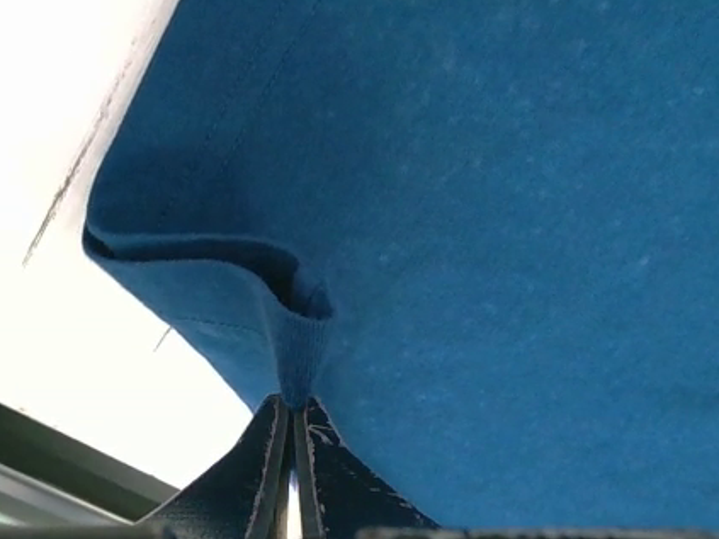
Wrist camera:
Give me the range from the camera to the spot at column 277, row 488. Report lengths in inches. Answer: Its depth is about 3.6 in.
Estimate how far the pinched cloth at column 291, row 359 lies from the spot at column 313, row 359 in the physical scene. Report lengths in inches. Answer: Roughly 0.3 in.
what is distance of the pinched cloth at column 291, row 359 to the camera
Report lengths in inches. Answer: Estimated at 6.1 in.
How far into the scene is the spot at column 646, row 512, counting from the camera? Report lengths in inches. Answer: About 8.5 in.
